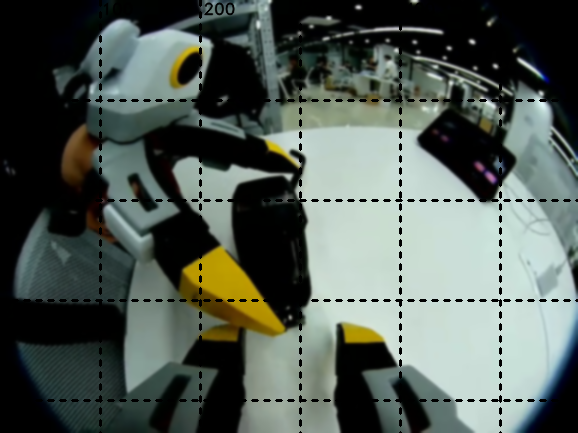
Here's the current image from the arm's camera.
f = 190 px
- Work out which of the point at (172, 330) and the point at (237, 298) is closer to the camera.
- the point at (237, 298)
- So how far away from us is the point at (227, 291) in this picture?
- approximately 72 millimeters
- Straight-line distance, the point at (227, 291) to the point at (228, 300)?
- approximately 4 millimeters
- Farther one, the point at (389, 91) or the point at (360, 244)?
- the point at (389, 91)
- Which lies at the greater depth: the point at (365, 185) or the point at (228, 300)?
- the point at (365, 185)
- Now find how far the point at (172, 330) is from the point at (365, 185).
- approximately 286 millimeters
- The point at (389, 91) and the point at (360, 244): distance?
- approximately 4615 millimeters
